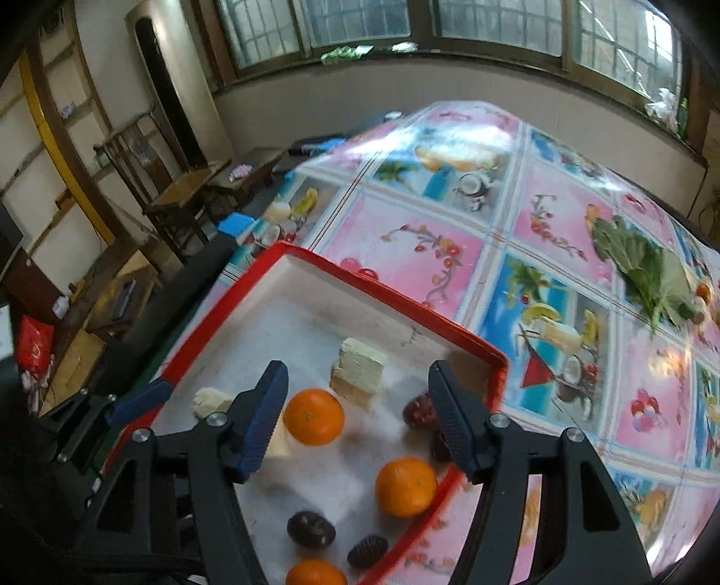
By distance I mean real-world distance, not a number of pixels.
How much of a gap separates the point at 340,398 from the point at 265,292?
0.108 meters

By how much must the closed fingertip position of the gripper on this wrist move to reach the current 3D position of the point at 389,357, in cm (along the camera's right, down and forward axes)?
(2.1, 0.5, 5.5)

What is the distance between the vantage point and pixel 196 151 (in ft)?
4.135

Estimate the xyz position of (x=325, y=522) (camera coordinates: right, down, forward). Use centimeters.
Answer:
(-1.8, 12.8, 11.8)

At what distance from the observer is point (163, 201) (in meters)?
1.077

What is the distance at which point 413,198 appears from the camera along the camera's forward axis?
243 millimetres

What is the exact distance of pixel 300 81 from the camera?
104.3 cm

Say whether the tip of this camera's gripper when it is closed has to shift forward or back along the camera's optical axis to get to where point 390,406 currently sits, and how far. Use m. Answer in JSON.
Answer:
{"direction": "forward", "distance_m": 0.036}

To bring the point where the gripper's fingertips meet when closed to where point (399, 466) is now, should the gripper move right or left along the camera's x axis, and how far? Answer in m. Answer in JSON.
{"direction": "right", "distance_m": 0.021}

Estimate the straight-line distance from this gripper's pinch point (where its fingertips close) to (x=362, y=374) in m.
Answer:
0.021

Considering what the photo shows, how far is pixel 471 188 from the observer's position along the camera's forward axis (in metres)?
0.239

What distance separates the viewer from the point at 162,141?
1.090 m

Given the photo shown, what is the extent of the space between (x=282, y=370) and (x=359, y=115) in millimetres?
1299

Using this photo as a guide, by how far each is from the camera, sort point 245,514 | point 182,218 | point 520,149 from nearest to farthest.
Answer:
point 245,514, point 520,149, point 182,218

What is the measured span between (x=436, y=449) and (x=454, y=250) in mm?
154

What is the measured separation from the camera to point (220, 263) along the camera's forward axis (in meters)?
0.274

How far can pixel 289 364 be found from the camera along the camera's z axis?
0.620ft

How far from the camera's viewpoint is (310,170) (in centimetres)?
27.2

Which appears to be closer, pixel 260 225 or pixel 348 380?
pixel 348 380

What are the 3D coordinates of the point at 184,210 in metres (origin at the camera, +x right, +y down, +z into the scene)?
(-0.777, -0.387, 1.031)

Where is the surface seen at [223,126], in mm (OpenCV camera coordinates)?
(-890, -1139, 1437)

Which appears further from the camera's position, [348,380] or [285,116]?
[285,116]

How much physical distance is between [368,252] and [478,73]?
1.020 m

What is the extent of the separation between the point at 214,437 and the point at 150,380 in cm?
21.7

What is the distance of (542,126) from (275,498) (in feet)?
4.022

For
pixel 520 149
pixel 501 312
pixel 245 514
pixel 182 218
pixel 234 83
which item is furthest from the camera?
pixel 234 83
